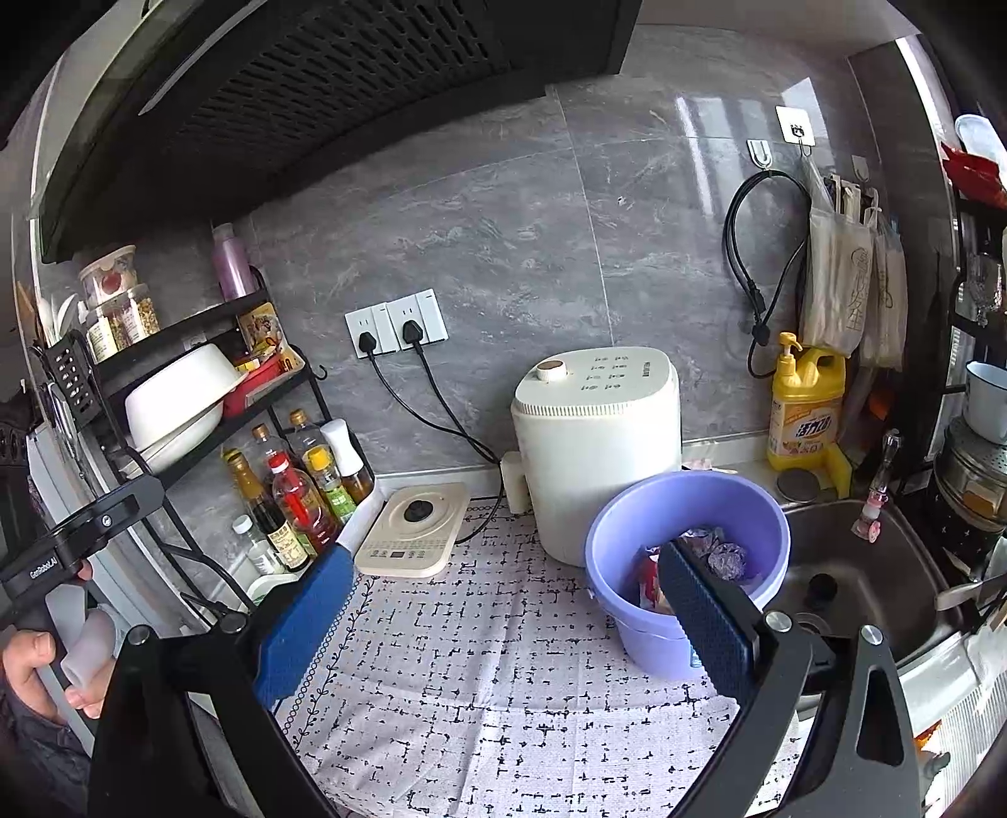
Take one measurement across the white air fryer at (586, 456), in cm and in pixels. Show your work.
True size ≈ 19.3 cm
Edges: (523, 470), (680, 437)
Size in pixels = √((680 - 523)² + (470 - 437)²) = 160 px
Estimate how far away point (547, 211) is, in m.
0.493
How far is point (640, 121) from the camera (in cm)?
39.6
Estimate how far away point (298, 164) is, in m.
0.471
